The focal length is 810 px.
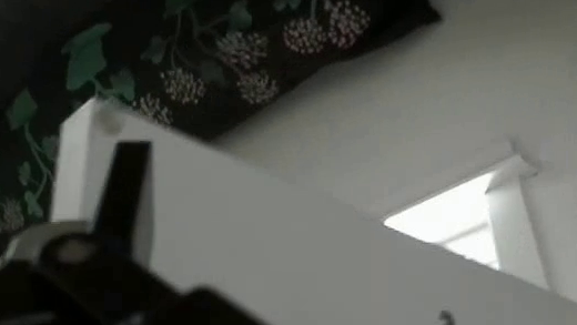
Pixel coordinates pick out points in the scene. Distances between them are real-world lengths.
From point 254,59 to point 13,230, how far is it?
0.709 meters

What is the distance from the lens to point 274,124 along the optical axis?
1.381m

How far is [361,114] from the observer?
1245 mm

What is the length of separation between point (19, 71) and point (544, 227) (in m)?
1.074

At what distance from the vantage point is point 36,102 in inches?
60.71

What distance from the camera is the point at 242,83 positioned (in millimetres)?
1292

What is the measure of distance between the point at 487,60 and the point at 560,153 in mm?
185

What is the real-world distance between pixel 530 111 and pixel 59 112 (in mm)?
856

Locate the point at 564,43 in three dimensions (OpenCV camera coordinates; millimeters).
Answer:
(340, -149, 1036)

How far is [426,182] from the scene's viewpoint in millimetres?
1096

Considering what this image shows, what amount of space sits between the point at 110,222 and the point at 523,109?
97.8 centimetres

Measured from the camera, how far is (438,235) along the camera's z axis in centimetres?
110.6

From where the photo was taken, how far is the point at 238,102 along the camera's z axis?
4.358 feet

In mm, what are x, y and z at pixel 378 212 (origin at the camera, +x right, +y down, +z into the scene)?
(120, 66, 1129)

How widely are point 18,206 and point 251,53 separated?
657 mm

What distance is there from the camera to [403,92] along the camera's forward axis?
1202 millimetres

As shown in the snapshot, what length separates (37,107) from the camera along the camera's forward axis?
1535 mm

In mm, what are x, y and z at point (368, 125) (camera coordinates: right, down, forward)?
(118, -56, 1226)
